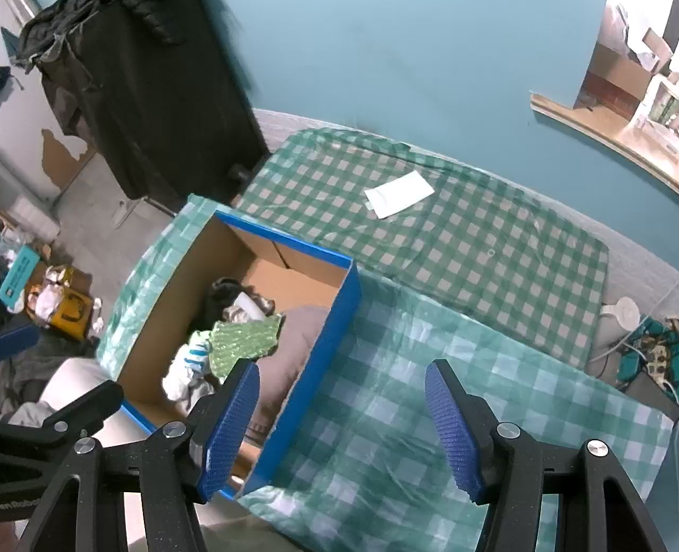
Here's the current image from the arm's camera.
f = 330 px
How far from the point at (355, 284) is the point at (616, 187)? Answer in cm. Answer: 78.6 cm
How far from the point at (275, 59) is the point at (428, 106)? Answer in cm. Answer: 52.8 cm
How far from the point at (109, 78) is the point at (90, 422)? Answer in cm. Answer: 97.1 cm
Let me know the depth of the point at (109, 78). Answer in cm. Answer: 62.0 cm
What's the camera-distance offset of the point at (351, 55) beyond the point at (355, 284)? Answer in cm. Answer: 35.5 cm
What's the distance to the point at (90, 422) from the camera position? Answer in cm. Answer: 10.8 cm
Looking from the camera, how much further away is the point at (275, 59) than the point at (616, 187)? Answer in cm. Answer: 28.0 cm
